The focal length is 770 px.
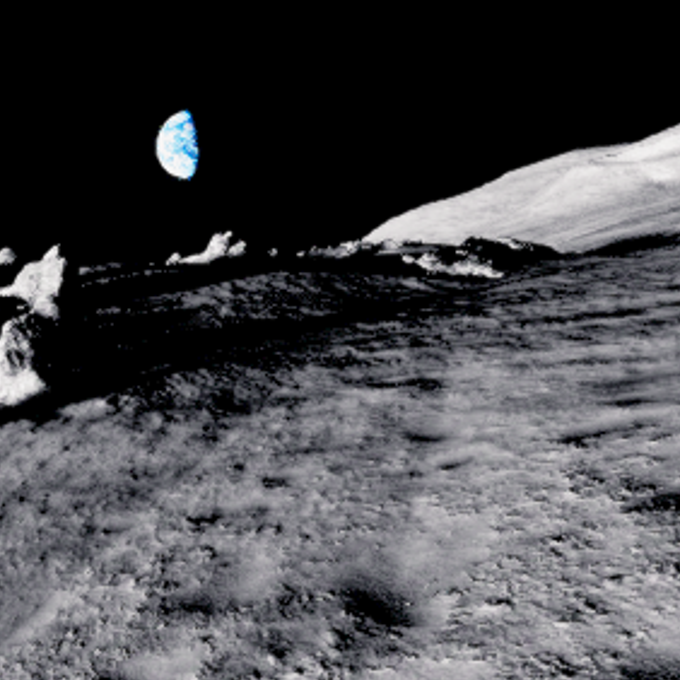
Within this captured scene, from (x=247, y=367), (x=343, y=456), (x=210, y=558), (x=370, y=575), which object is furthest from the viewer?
(x=247, y=367)

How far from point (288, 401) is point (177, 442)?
7.50 feet

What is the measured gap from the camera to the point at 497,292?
25.4 metres

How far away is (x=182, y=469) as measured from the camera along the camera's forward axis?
1132 cm

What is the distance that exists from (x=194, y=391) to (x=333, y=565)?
33.2 feet

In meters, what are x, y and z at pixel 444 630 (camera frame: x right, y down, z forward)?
(0.65, 1.83, 5.05)

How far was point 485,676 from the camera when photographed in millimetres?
4422

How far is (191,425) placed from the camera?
13.7 metres

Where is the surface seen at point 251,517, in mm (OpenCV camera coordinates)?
(-968, 1890, 8371)

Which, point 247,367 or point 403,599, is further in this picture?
point 247,367

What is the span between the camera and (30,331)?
18.5 metres

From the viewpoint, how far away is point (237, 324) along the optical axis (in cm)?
2524

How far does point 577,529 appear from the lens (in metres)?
5.82

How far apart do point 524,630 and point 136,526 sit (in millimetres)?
5719

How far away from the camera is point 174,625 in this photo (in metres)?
6.28

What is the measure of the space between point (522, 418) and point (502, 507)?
8.47ft

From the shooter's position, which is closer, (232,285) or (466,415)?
(466,415)

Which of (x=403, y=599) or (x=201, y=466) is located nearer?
(x=403, y=599)

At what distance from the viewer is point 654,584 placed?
4749 mm

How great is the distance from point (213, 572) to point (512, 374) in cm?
622

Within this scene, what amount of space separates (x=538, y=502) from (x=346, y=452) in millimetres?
3811

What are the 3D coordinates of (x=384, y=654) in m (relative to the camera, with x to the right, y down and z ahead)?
(0.26, 1.97, 5.01)

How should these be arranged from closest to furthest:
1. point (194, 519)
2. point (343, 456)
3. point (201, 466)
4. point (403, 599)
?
1. point (403, 599)
2. point (194, 519)
3. point (343, 456)
4. point (201, 466)
